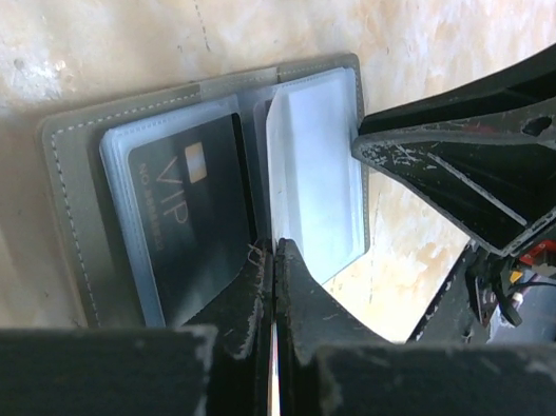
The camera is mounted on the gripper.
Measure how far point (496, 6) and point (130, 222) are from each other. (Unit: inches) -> Around 13.8 in.
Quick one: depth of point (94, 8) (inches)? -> Roughly 4.9 in.
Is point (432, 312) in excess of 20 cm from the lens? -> Yes
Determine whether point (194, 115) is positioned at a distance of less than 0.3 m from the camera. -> Yes
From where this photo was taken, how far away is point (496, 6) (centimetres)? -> Around 35.0 cm.
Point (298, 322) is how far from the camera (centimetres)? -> About 8.2 cm from the camera.
